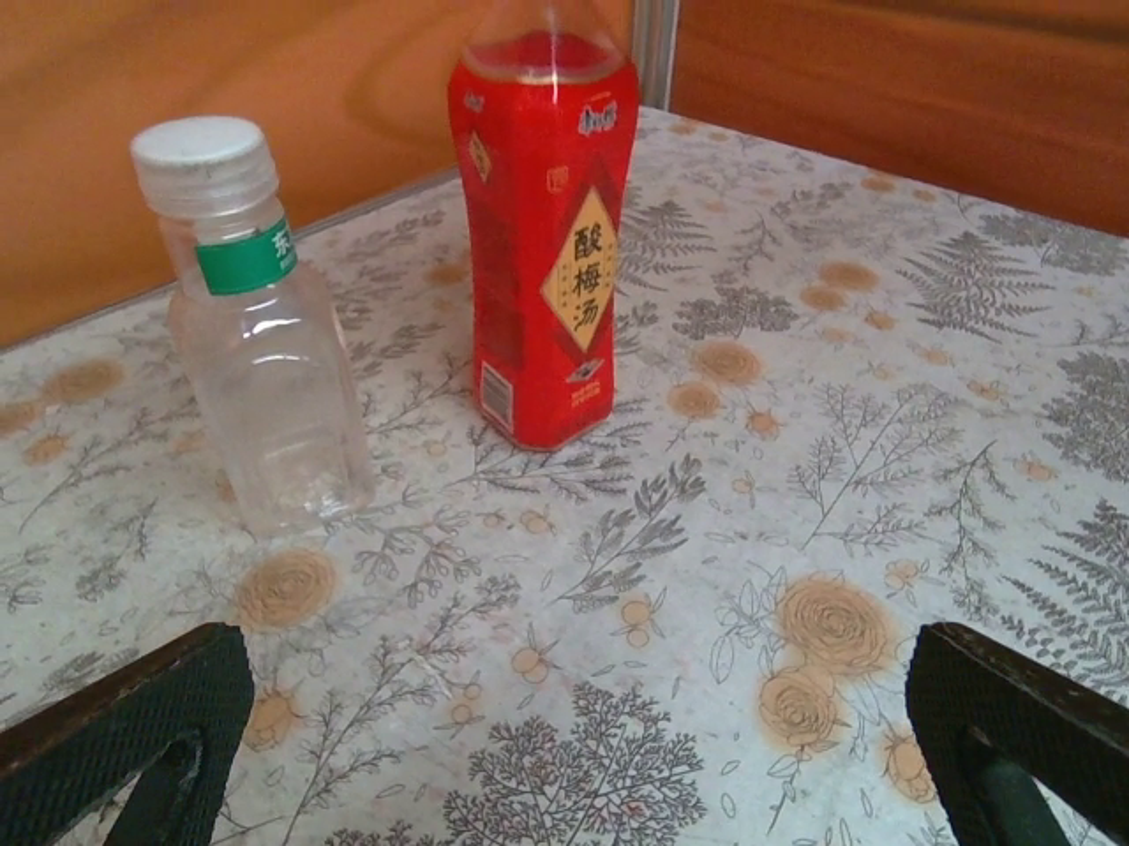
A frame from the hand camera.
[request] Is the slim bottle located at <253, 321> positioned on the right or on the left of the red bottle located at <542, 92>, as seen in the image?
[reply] Left
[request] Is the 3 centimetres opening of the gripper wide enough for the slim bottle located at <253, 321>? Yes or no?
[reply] No
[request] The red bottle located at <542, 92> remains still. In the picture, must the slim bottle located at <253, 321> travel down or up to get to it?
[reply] Up
